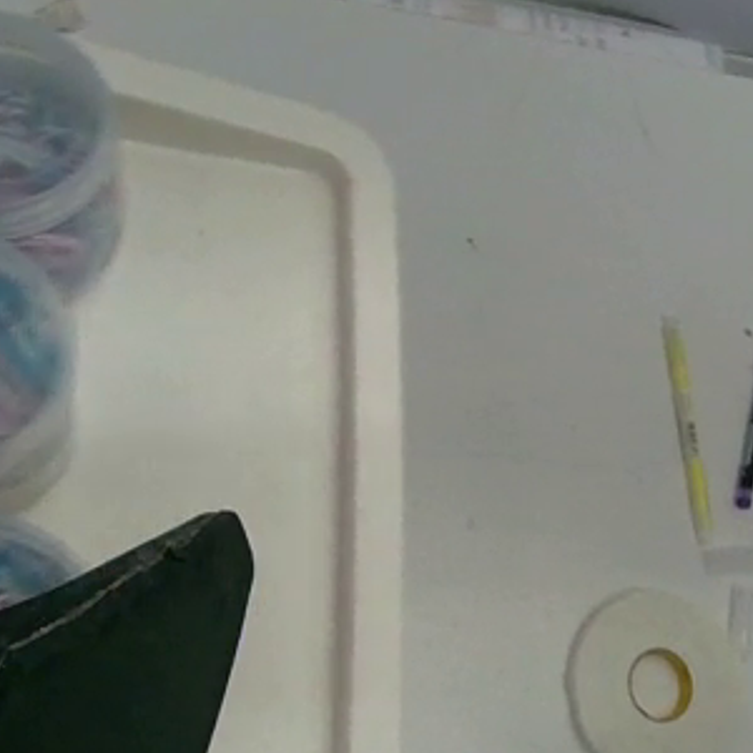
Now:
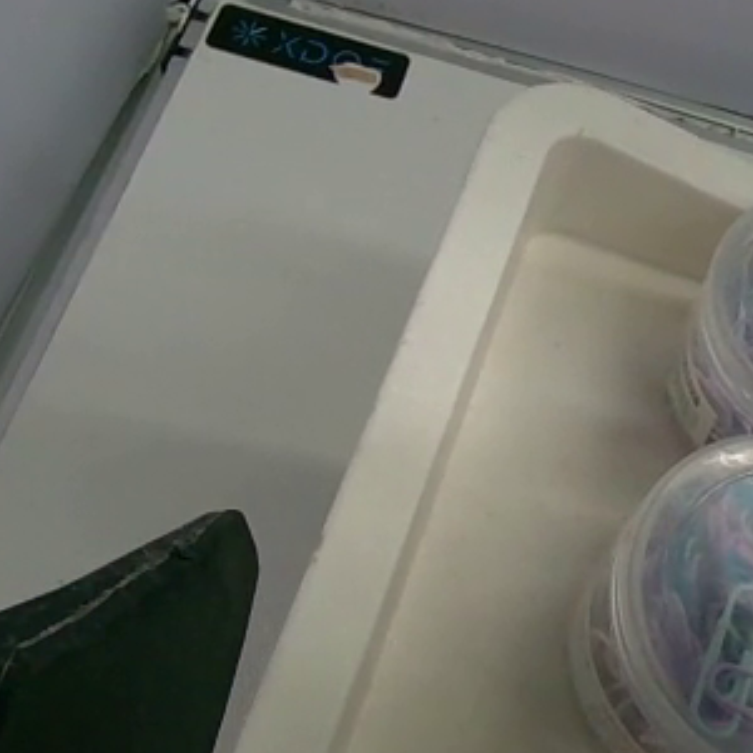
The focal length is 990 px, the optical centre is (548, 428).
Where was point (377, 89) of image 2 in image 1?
out of view
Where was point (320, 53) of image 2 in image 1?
out of view
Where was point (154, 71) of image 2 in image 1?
out of view
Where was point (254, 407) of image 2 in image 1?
out of view
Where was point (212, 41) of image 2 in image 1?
out of view
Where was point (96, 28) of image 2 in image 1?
out of view
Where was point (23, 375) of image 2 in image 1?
out of view
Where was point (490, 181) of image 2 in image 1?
out of view
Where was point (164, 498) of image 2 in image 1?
out of view
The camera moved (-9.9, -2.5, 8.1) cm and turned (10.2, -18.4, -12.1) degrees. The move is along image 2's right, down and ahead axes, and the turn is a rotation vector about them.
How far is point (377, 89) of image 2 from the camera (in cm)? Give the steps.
Same point in image 1: out of view, so can't triangulate
Estimated depth ~ 55.9 cm
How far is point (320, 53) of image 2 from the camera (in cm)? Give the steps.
Same point in image 1: out of view, so can't triangulate
Estimated depth ~ 56.1 cm
